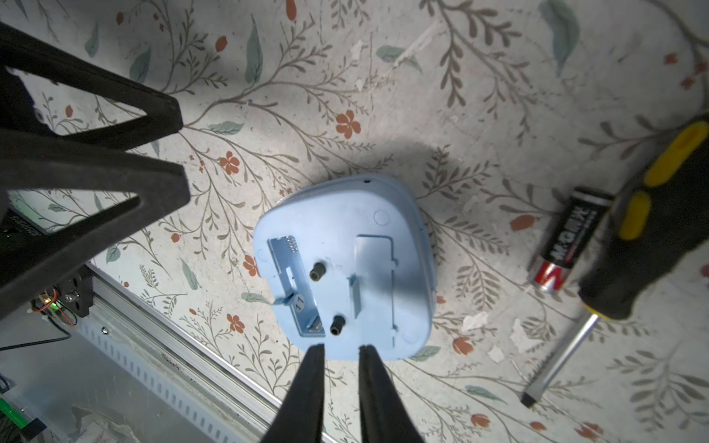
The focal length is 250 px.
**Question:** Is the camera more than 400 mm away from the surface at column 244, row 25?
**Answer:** Nope

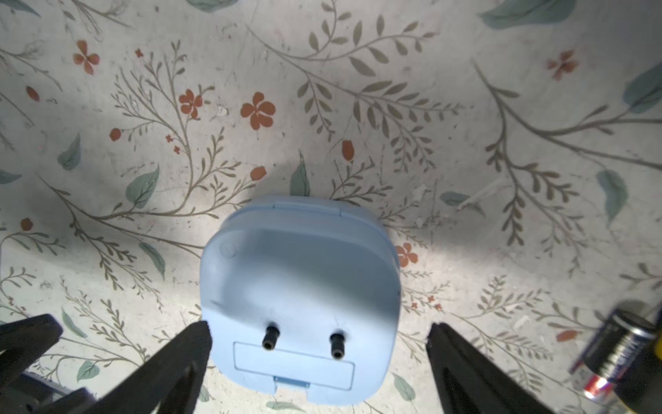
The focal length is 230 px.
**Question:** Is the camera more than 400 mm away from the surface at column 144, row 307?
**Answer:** Nope

